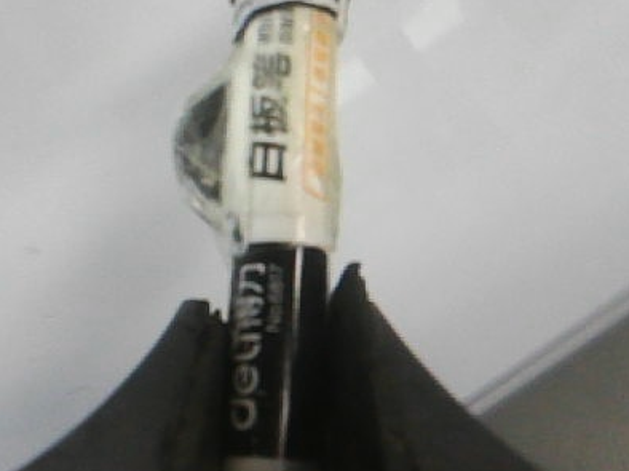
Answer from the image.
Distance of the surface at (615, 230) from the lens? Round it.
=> 38 centimeters
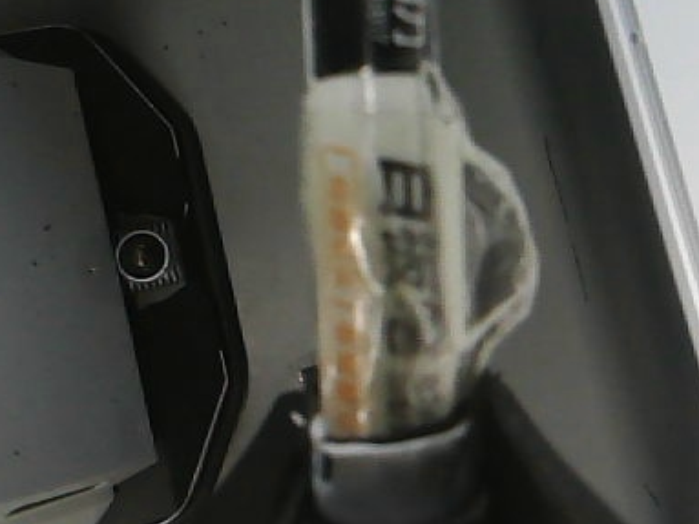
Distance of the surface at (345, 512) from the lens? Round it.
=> 10 centimeters
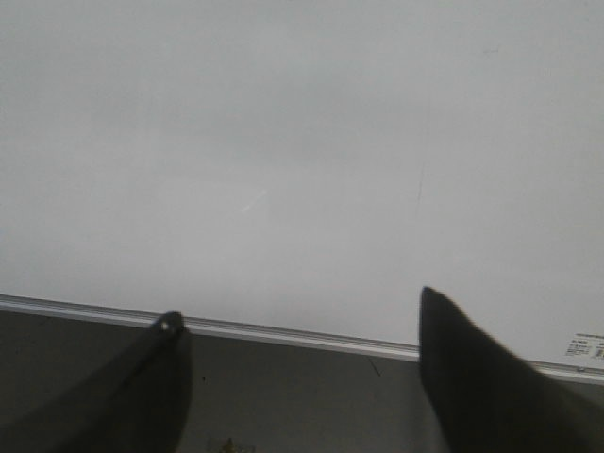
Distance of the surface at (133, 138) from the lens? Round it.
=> 32 centimeters
